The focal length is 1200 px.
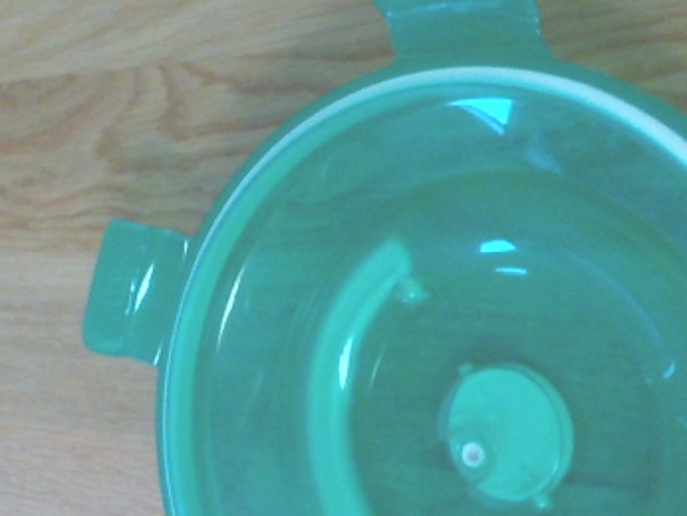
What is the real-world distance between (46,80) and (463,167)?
0.150 meters

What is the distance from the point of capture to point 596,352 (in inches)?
10.01

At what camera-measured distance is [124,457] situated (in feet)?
1.096

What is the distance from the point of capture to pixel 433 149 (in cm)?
25.8

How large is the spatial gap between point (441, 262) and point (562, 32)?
57 millimetres

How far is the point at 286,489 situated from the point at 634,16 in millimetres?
134

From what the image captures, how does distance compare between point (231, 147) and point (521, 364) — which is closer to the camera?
point (521, 364)

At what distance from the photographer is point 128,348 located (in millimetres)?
291

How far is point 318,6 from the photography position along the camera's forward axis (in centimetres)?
30.1

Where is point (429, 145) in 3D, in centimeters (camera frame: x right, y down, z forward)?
(1.8, -2.4, 25.8)

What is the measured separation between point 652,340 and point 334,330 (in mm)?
74

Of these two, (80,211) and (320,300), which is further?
(80,211)

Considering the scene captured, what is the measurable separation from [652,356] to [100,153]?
16.8 cm

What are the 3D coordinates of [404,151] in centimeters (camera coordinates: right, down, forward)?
(1.3, -2.3, 26.1)

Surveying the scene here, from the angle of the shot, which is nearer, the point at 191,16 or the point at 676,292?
the point at 676,292

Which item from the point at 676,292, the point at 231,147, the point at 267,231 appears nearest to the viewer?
the point at 676,292

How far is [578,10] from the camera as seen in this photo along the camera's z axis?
26.4 centimetres

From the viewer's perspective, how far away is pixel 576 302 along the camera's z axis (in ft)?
0.839

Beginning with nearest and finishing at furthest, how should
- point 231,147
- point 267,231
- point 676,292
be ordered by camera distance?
point 676,292
point 267,231
point 231,147

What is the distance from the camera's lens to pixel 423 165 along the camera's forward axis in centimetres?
26.1

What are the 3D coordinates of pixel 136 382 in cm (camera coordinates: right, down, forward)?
(-5.8, 3.5, 33.2)

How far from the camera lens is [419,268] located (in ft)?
0.894
